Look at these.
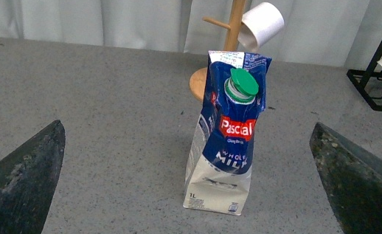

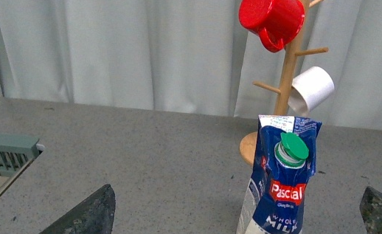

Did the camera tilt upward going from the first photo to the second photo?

yes

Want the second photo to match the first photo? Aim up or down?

down

